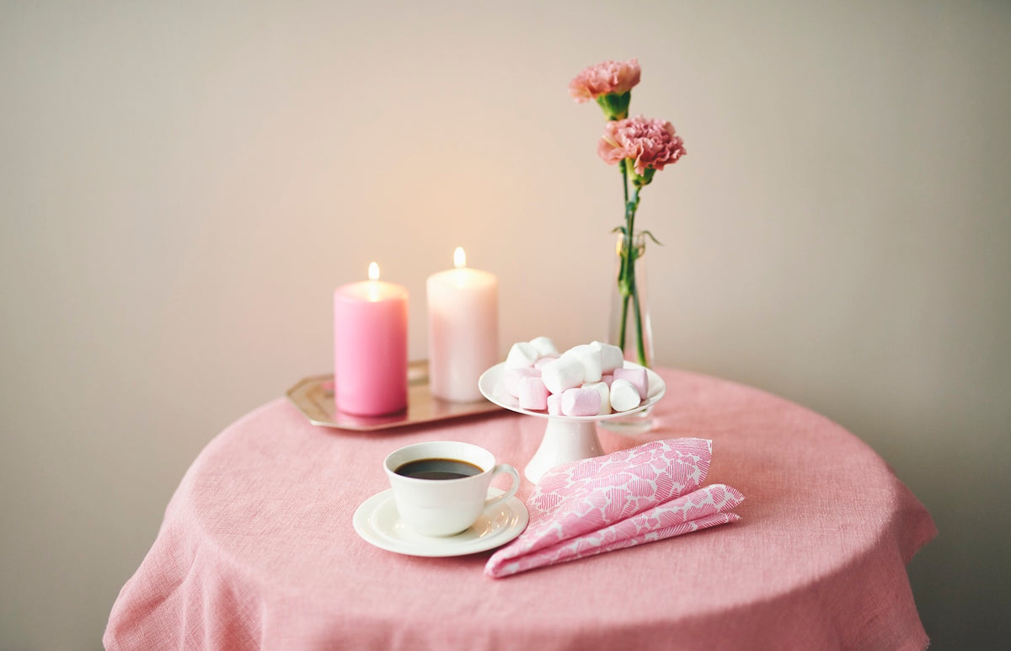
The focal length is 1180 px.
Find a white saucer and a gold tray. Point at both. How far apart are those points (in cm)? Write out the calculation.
White saucer: at (461, 544), depth ≈ 84.8 cm
Gold tray: at (414, 414), depth ≈ 111.1 cm
Gap in the image plane ≈ 9.1 cm
Depth gap = 111.1 − 84.8 = 26.3 cm
Total distance = √(gap in the image plane² + depth gap²) = √(9.1² + 26.3²) = 27.8 cm
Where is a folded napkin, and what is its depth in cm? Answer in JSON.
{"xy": [617, 505], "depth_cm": 86.8}
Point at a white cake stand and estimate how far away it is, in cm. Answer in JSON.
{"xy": [562, 427], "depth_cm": 96.6}
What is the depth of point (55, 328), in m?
1.313
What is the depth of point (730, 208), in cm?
134.2
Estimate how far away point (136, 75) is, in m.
1.263
